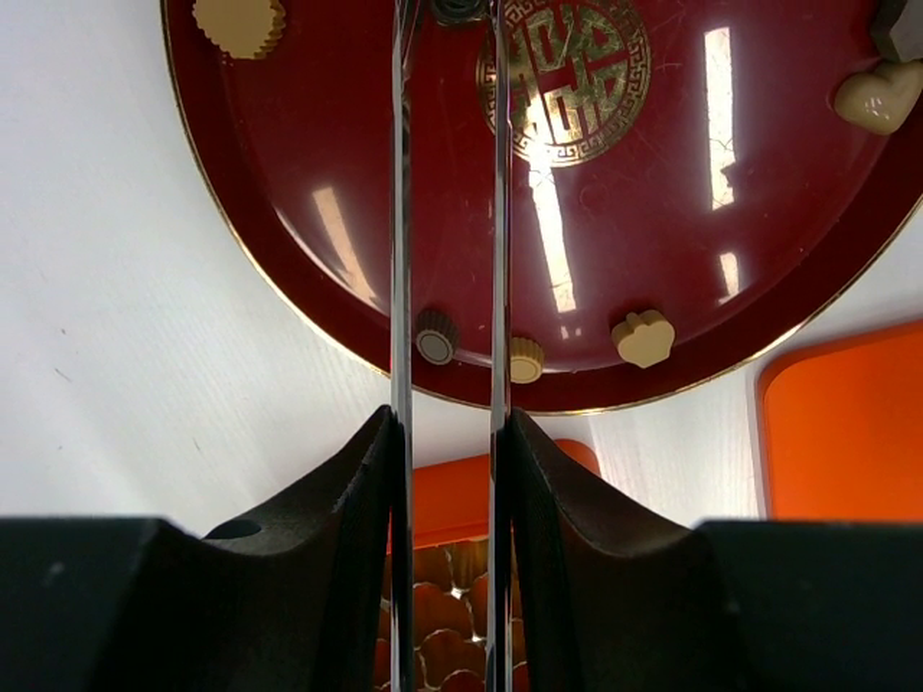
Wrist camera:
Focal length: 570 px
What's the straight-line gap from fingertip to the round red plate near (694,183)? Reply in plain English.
16.9cm in a straight line.

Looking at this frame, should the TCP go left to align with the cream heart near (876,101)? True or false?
False.

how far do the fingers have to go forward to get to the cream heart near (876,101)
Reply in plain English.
Roughly 13.1cm.

